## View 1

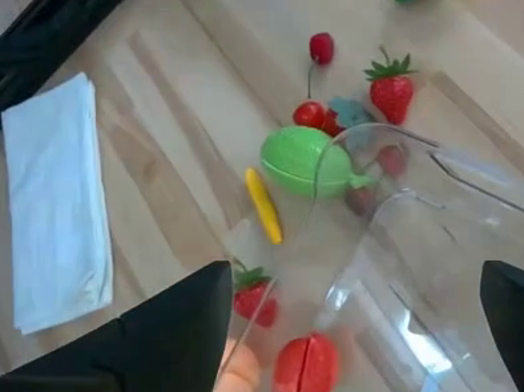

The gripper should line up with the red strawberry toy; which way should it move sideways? Right.
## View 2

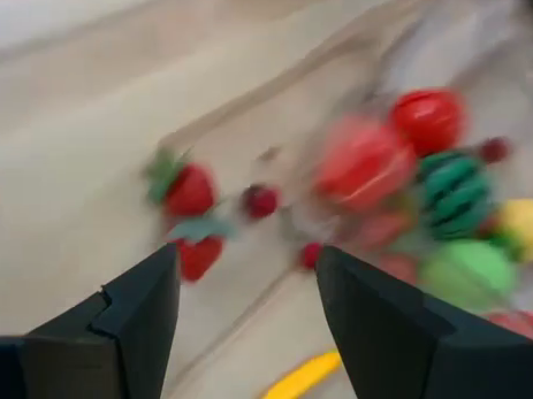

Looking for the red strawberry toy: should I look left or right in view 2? Left.
